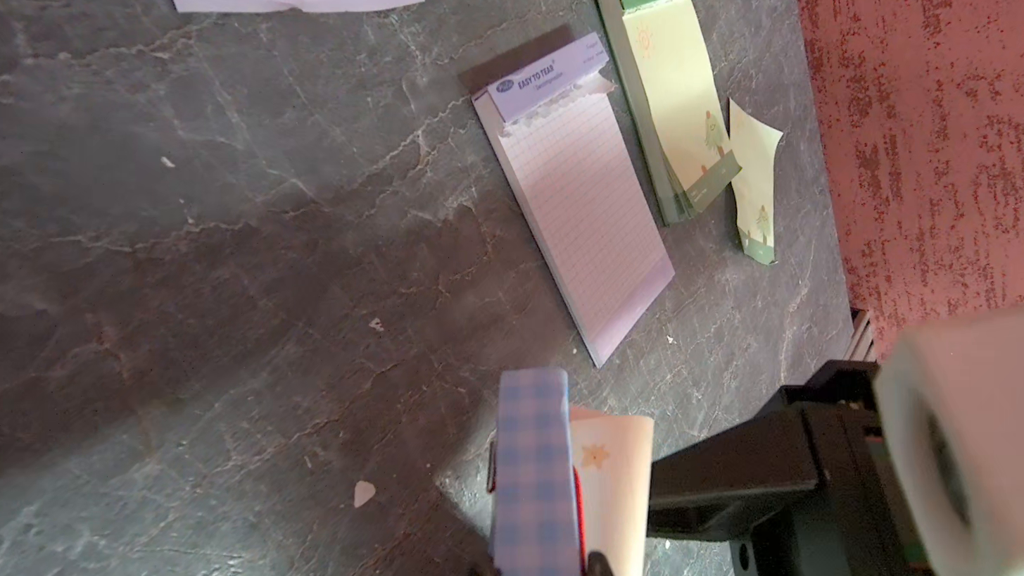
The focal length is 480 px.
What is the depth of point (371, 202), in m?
0.186
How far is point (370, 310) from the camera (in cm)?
18.4
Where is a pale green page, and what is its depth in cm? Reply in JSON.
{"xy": [756, 139], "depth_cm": 42.6}
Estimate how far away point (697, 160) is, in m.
0.325
